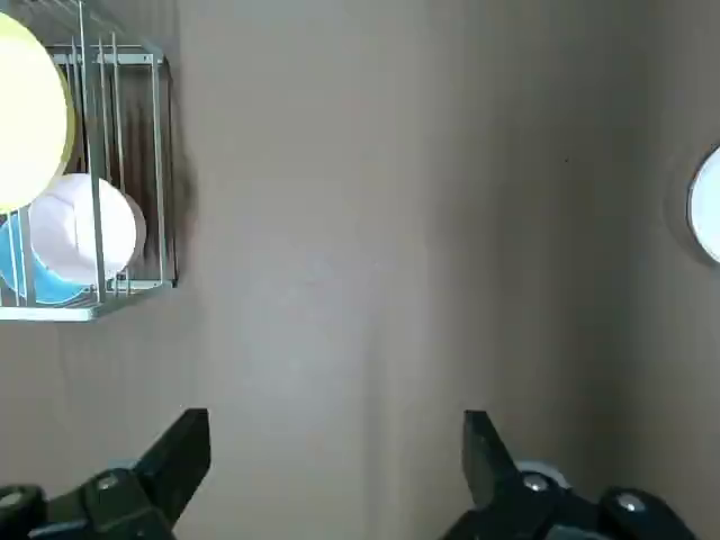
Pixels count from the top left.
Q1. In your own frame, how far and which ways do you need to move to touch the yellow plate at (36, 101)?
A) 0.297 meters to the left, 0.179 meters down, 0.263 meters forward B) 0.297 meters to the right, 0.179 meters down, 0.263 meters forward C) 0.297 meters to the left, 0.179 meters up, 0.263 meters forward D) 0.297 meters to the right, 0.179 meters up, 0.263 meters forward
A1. C)

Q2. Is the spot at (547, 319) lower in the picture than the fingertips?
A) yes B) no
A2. B)

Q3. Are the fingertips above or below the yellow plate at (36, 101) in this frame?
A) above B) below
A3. B)

